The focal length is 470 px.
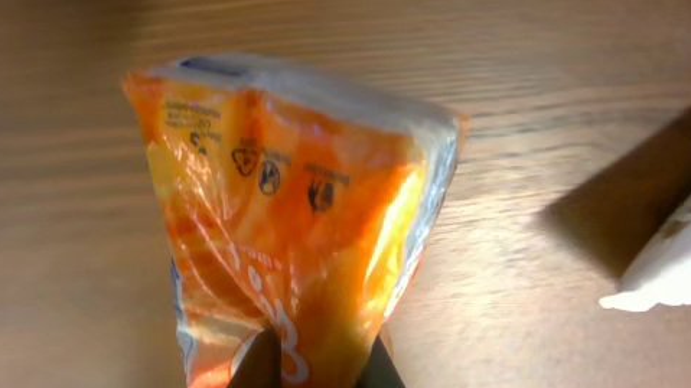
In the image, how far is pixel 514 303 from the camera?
238 millimetres

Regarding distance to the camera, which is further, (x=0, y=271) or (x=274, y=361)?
(x=0, y=271)

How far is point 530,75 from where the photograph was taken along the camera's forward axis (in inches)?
6.84

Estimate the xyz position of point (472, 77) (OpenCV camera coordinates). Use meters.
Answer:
(0.045, -0.042, 0.171)

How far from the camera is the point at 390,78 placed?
0.167 metres

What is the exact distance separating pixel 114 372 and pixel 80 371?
1.7 cm

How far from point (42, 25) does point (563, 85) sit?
0.594 feet

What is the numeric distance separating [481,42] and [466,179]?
55mm

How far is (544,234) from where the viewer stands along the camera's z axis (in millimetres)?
216

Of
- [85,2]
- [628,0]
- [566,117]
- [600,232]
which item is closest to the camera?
[85,2]

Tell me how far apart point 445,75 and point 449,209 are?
59mm

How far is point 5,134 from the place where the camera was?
0.157 m

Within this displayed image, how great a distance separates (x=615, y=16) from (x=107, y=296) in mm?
229

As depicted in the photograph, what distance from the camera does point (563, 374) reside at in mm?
275

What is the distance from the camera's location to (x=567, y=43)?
169mm

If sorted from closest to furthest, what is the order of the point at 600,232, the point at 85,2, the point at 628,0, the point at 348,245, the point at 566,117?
the point at 348,245
the point at 85,2
the point at 628,0
the point at 566,117
the point at 600,232

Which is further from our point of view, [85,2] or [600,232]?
[600,232]

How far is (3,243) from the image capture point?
18.0 cm

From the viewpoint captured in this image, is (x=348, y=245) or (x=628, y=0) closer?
(x=348, y=245)

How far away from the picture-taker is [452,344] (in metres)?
0.248

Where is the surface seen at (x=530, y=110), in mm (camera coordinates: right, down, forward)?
(69, -32, 181)

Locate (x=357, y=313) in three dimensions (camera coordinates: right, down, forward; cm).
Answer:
(0.2, 1.7, 6.8)

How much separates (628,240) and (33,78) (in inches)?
9.99
